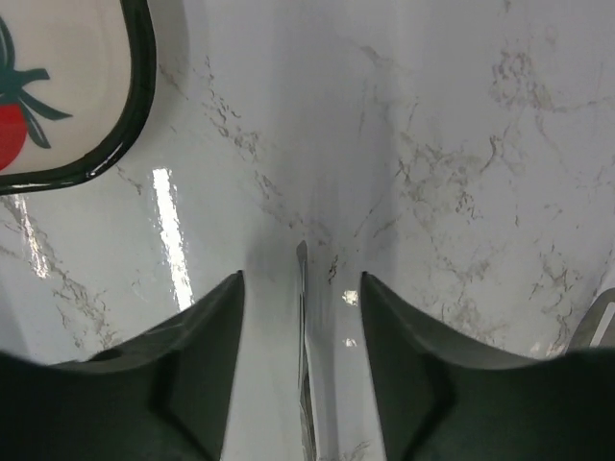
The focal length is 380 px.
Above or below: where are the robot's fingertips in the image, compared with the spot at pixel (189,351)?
above
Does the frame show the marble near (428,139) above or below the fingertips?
above
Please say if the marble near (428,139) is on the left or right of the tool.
right
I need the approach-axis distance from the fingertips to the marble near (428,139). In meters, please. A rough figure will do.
roughly 0.04m
